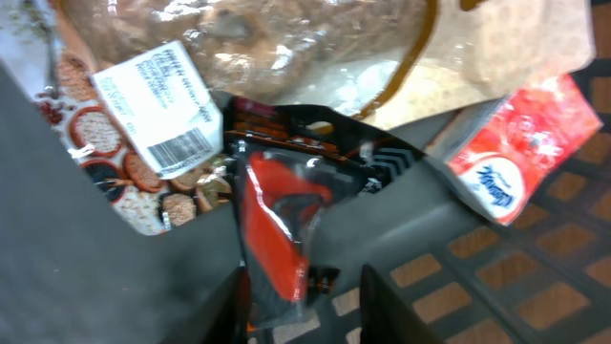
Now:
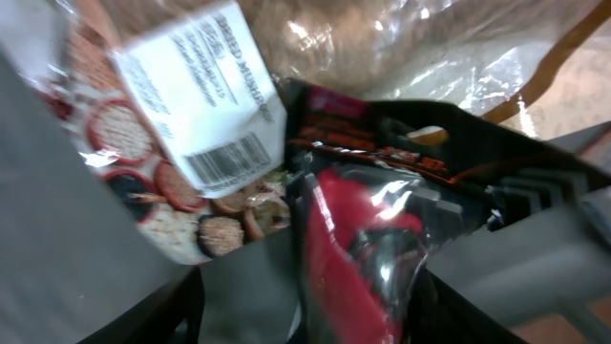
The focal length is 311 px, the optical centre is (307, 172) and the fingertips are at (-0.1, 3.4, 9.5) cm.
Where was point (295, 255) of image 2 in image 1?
[235, 220]
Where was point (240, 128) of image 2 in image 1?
[186, 124]
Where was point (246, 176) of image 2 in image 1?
[194, 160]
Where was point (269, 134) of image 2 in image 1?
[209, 128]
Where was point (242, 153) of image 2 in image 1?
[190, 142]
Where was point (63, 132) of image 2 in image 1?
[52, 131]
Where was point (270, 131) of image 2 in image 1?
[209, 126]
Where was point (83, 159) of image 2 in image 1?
[68, 153]
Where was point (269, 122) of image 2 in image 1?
[208, 120]
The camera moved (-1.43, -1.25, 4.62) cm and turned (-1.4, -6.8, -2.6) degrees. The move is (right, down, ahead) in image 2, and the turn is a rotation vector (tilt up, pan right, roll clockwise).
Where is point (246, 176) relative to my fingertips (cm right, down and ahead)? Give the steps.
In image 1: (194, 160)
Lens distortion: small
With the camera's turn undone = (194, 160) rotated by (1.4, 6.8, 2.6) degrees = (235, 149)
Parallax in y = 149 − 176 = -27 px
Pixels from centre = 149 − 172 = -23 px
Depth = (focal length × move down − pixels from centre × move ahead) / parallax = (311 × (-1.25) − (-23) × 4.62) / (-27) = (-388.75 − (-106.26)) / (-27) = -282.49 / (-27) = 10.5 cm
Right of the camera = (x − centre x) × depth / focal length = (246 − 307) × 10.5 / 311 = -2.1 cm
Down from the camera = (y − centre y) × depth / focal length = (176 − 172) × 10.5 / 311 = 0.1 cm
From the fingertips = (right, down, depth) − fingertips = (-2.1, 0.1, 10.5) − (-0.1, 3.4, 9.5) = (-2.0, -3.3, 1.0) cm
Between the fingers? no
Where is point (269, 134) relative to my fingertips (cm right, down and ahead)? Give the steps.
In image 1: (209, 128)
Lens distortion: small
With the camera's turn undone = (209, 128) rotated by (1.4, 6.8, 2.6) degrees = (250, 118)
Parallax in x = 250 − 269 = -19 px
Pixels from centre = 250 − 307 = -57 px
Depth = (focal length × move right − pixels from centre × move ahead) / parallax = (311 × (-1.43) − (-57) × 4.62) / (-19) = (-444.73 − (-263.34)) / (-19) = -181.39 / (-19) = 9.5 cm
Right of the camera = (x − centre x) × depth / focal length = (269 − 307) × 9.5 / 311 = -1.2 cm
Down from the camera = (y − centre y) × depth / focal length = (134 − 172) × 9.5 / 311 = -1.2 cm
From the fingertips = (right, down, depth) − fingertips = (-1.2, -1.2, 9.5) − (-0.1, 3.4, 9.5) = (-1.1, -4.6, 0.0) cm
Between the fingers? no
